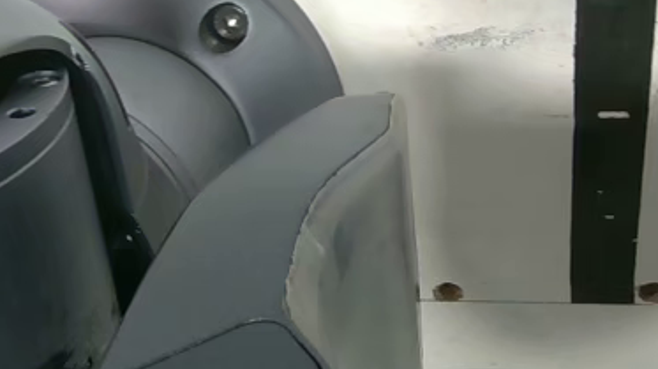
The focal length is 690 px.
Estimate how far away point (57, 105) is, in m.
0.10
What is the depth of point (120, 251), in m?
0.12
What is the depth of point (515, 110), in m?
0.19
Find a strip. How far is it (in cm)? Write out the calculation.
Pixel: (614, 43)
Edges: (576, 36), (654, 41)
Span in the image = √((654 - 576)² + (41 - 36)²) = 78 px
Actual span ≈ 2.0 cm
Depth = focal length × actual span / span in the image = 690 × 2.0 / 78 = 17.7 cm
